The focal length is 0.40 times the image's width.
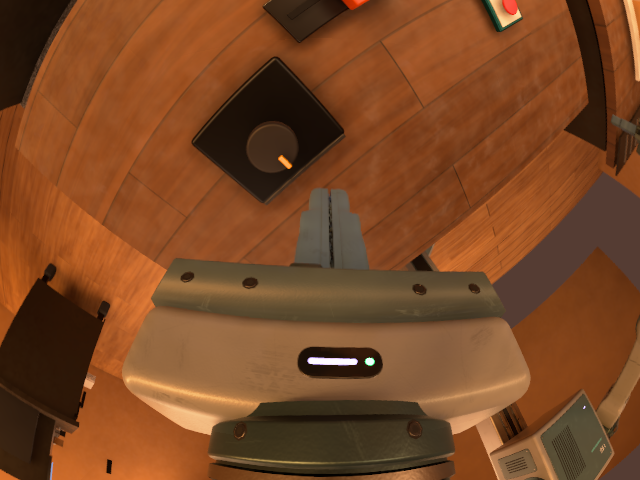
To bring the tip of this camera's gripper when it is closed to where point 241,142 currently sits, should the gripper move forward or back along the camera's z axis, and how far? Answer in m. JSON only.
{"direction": "forward", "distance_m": 0.182}

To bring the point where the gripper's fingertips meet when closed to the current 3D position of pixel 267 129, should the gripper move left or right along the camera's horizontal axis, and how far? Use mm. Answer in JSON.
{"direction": "left", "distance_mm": 70}

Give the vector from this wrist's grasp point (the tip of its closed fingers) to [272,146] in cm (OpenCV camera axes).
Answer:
(-6.6, -9.5, 14.6)

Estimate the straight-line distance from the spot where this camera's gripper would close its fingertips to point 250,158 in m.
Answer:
0.195

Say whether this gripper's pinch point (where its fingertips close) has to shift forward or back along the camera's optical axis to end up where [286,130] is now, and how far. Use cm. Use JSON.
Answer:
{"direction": "forward", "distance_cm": 13.7}

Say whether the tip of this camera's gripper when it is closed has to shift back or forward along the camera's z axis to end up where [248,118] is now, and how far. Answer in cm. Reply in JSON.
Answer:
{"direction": "forward", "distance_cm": 16.3}

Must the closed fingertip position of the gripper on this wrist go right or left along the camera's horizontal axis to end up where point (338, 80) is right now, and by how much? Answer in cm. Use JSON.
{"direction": "right", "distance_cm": 2.3}

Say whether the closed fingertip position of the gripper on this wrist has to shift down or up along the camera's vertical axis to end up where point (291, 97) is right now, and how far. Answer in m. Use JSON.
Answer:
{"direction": "up", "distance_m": 0.175}

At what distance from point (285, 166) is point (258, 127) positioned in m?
0.064

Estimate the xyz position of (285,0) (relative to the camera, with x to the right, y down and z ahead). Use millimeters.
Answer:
(-46, -323, 237)

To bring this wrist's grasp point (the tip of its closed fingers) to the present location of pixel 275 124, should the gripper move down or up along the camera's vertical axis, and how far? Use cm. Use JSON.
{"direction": "up", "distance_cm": 11.9}

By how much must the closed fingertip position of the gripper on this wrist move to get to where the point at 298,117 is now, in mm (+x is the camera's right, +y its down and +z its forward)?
(-36, -151, 176)

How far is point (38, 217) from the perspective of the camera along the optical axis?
37.36 inches

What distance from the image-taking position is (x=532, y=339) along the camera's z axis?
2988mm

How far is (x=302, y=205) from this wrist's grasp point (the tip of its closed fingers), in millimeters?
301

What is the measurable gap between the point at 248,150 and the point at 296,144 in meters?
0.062

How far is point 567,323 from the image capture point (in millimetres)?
2641

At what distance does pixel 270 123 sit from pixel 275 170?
0.064 meters

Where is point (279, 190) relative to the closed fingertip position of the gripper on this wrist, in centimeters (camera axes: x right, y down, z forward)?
(-7.0, -5.5, 23.9)

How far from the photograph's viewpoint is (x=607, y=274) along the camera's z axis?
7.769 ft
